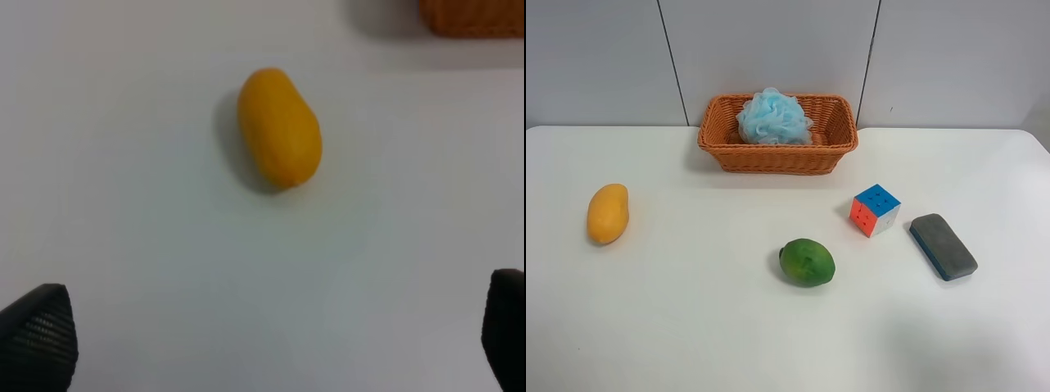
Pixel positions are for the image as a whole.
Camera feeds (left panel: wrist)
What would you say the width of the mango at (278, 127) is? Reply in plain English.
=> Roughly 7.3 centimeters.
